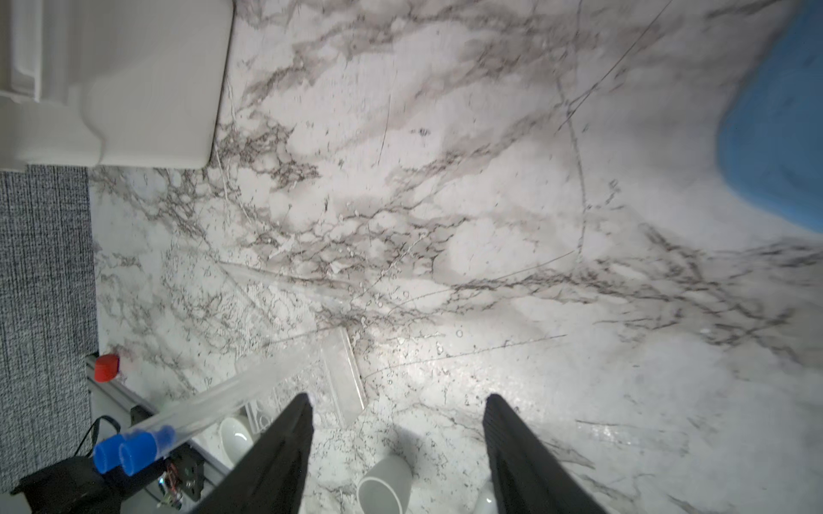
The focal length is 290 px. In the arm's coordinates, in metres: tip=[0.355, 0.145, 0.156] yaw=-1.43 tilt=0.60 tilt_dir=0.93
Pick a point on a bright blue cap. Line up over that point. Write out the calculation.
Bright blue cap: pixel (107, 448)
Going straight down, the gripper lands at: (477, 305)
Offset right in the image ≈ -0.174 m
Offset up in the image ≈ -0.059 m
Image right, in the arm's axes = (cos(yaw), sin(yaw)) = (cos(-1.43), sin(-1.43)) = (0.140, -0.990)
Image up, in the arm's axes = (-sin(yaw), cos(yaw)) = (0.990, 0.140)
Move = offset right * image right + offset up * image up = -0.174 * (0.140, -0.990) + (-0.059) * (0.990, 0.140) = (-0.083, 0.164) m
New position = tip + move = (0.355, 0.145) + (-0.083, 0.164) = (0.272, 0.309) m
Length of the move = sqrt((-0.083)^2 + 0.164^2) = 0.184 m
Lined up before moving (within 0.02 m)? 0.184 >= 0.02, so no
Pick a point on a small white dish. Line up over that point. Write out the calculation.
Small white dish: pixel (235, 432)
Going straight down, the gripper lands at: (477, 305)
Offset right in the image ≈ -0.293 m
Offset up in the image ≈ -0.182 m
Image right, in the arm's axes = (cos(yaw), sin(yaw)) = (cos(-1.43), sin(-1.43)) = (0.140, -0.990)
Image up, in the arm's axes = (-sin(yaw), cos(yaw)) = (0.990, 0.140)
Move = offset right * image right + offset up * image up = -0.293 * (0.140, -0.990) + (-0.182) * (0.990, 0.140) = (-0.221, 0.265) m
New position = tip + move = (0.355, 0.145) + (-0.221, 0.265) = (0.134, 0.410) m
Length of the move = sqrt((-0.221)^2 + 0.265^2) = 0.345 m
Lined up before moving (within 0.02 m)? 0.345 >= 0.02, so no
